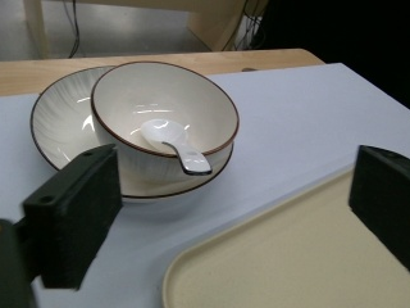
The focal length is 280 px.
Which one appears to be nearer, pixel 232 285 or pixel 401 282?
pixel 232 285

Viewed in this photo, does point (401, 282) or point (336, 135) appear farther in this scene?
point (336, 135)

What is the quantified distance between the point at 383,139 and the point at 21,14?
2114 millimetres

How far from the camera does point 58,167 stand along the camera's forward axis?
0.665 ft

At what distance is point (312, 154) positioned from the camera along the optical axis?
349 millimetres

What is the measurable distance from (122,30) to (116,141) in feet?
6.722

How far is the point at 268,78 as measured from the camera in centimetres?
46.5

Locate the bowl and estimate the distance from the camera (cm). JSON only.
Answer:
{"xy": [192, 96], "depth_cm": 25.9}

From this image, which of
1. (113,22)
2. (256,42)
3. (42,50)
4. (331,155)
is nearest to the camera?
(331,155)

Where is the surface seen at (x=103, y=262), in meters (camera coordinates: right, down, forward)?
(-0.071, 0.075, 0.193)

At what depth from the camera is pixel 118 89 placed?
23.4 centimetres

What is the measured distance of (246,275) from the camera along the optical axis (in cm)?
21.0

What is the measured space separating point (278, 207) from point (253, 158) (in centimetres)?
7.5

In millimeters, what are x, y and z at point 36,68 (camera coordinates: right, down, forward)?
(-216, -109, 357)

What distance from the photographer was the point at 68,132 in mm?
253

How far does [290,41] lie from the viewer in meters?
1.398

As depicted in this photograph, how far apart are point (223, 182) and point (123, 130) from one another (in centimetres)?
10.7

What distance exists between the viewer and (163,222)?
0.226 metres
